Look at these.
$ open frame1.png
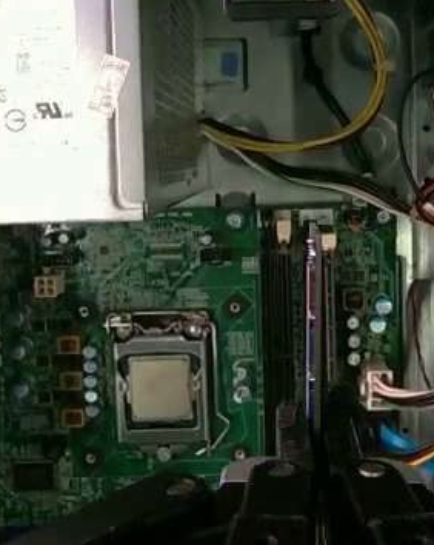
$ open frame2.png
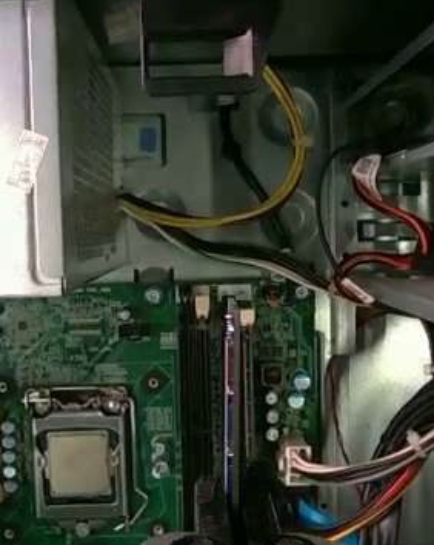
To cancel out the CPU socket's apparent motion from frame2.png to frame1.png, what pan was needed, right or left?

right

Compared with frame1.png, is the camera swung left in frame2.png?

no

